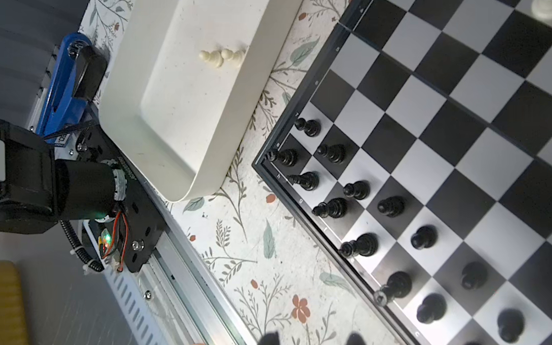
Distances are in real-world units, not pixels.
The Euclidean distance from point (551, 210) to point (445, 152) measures 5.8 cm.
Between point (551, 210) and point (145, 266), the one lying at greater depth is point (145, 266).
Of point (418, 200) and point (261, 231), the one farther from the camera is point (261, 231).
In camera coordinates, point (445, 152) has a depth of 19.1 cm.
